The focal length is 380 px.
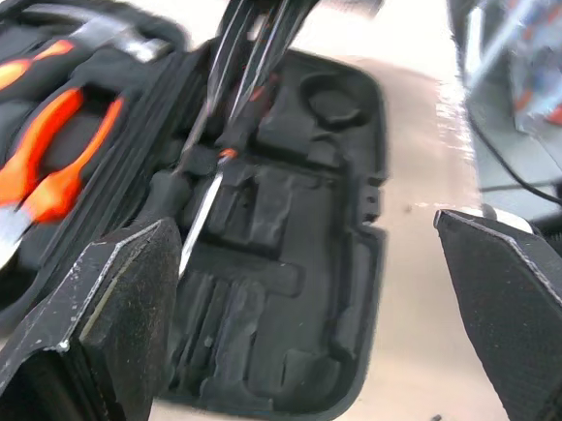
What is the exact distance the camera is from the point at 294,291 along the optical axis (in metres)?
0.201

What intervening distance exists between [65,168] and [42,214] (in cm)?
3.0

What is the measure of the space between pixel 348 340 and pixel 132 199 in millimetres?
129

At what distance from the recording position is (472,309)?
8.6cm

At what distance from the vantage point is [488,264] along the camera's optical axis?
80 mm

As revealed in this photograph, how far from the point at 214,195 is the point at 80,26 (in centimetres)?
16.1

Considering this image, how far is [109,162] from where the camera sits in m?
0.207

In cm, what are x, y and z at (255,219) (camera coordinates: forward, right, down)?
(20.7, -1.4, 0.5)

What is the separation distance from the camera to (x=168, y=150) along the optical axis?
0.732ft

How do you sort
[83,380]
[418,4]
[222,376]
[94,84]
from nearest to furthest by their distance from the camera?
[83,380], [222,376], [94,84], [418,4]

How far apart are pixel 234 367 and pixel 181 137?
0.137m

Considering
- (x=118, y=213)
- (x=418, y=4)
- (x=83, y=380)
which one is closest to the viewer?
(x=83, y=380)

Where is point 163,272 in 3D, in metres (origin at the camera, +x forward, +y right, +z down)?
(0.085, -0.026, 0.014)

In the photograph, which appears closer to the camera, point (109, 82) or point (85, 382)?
point (85, 382)

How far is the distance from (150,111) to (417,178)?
18.0cm

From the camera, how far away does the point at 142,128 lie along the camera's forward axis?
0.733 ft

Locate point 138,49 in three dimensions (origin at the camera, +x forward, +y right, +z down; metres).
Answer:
(0.253, -0.096, -0.108)

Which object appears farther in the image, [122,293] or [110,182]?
[110,182]

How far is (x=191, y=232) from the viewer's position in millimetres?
199

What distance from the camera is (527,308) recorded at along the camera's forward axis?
6.7 cm

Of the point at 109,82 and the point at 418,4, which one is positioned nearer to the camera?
the point at 109,82

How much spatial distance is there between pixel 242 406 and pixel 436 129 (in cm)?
24.1

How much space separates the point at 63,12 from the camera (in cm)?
25.7
